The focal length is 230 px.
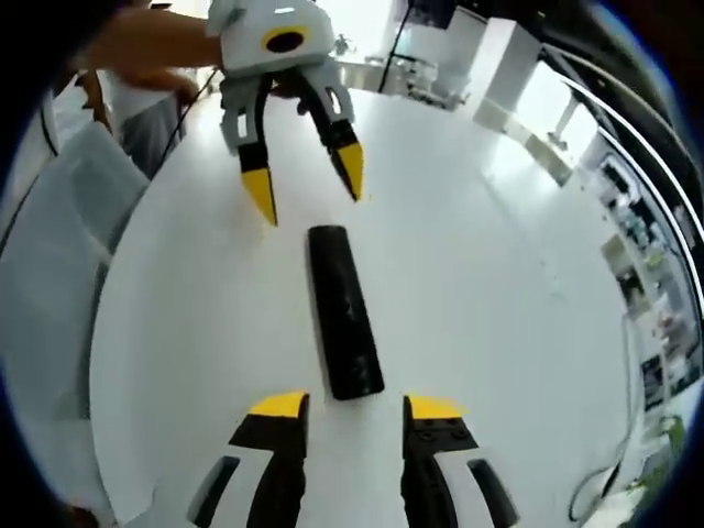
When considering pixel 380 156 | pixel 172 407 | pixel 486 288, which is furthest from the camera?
pixel 380 156

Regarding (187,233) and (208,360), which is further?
(187,233)

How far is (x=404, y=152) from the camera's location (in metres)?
0.350

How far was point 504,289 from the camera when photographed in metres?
0.237

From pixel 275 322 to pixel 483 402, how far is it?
0.637ft

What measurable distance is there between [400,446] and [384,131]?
1.589ft

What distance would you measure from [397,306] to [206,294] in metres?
0.167

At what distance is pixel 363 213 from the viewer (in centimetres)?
24.9

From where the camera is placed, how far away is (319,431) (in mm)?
139

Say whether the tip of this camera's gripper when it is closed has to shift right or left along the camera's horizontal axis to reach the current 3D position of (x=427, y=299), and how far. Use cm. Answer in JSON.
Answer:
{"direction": "right", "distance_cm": 5.7}

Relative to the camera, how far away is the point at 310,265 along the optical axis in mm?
204

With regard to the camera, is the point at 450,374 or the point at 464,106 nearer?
the point at 450,374

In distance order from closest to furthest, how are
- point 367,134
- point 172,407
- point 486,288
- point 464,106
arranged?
1. point 172,407
2. point 486,288
3. point 367,134
4. point 464,106

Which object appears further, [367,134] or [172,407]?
[367,134]

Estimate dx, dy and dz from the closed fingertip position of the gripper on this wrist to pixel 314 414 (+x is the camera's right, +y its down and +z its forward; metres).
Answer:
(-0.039, 0.038, 0.017)

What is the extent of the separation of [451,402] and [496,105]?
371.8cm

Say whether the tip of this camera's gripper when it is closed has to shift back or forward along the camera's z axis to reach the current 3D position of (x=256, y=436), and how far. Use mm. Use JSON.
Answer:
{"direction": "back", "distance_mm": 63}

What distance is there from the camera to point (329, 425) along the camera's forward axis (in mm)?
143

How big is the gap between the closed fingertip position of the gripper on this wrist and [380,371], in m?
0.033

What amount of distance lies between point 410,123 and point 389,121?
0.195 ft

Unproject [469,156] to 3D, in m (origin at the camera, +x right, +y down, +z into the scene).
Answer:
(0.256, -0.278, 0.417)

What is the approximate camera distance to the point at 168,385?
126mm

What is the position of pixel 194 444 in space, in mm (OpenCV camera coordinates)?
(-118, 121, 110)

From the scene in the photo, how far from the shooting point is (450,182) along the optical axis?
13.00 inches

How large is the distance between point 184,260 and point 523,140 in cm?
351.8

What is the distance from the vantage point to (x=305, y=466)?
0.403 ft

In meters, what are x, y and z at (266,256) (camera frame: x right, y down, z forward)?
(-0.079, -0.023, 0.200)
